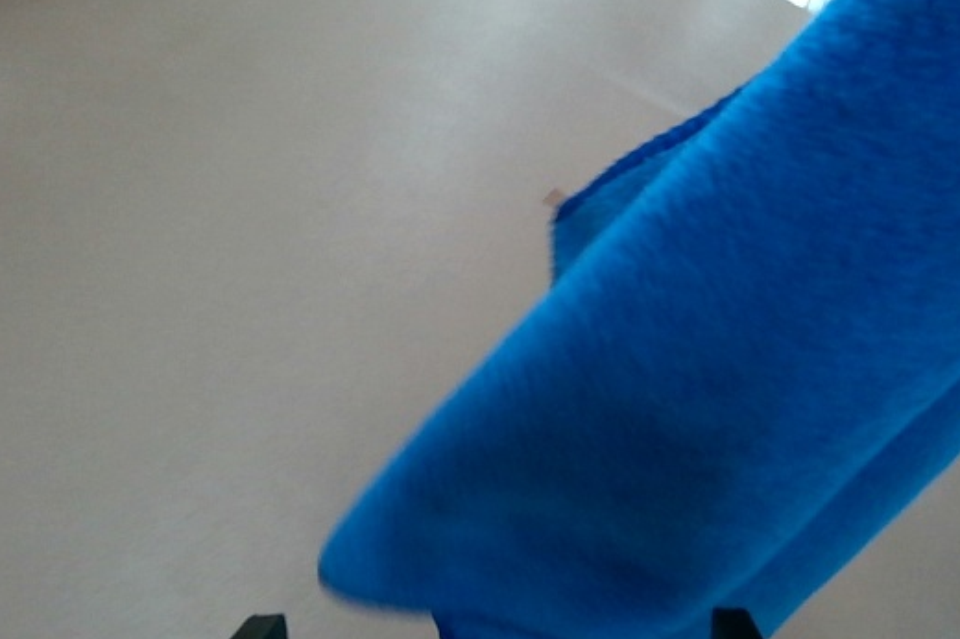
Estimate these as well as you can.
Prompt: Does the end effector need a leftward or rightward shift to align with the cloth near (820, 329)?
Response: Right

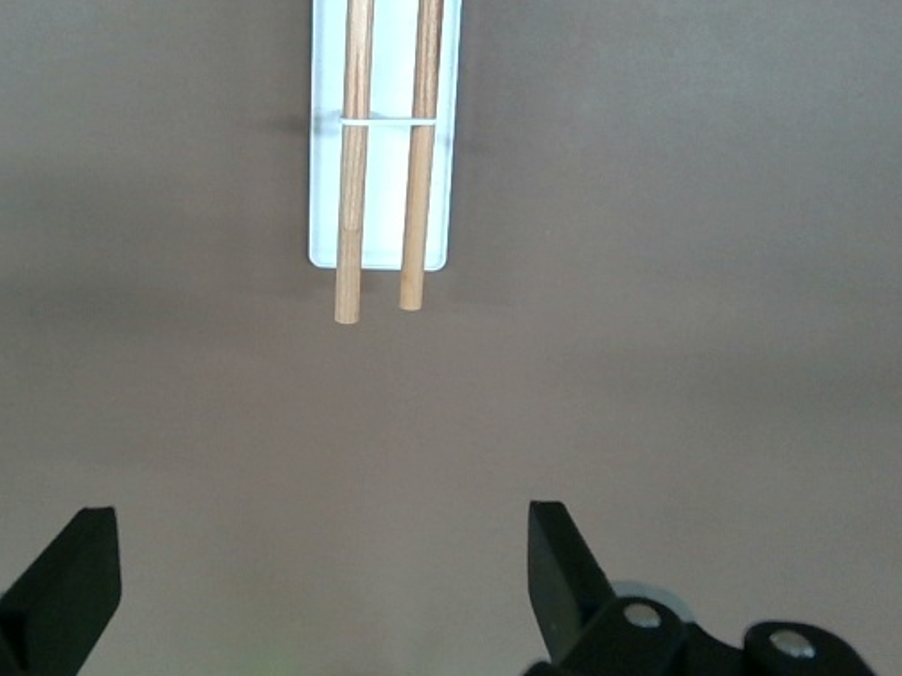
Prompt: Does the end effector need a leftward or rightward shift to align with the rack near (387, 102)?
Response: Right

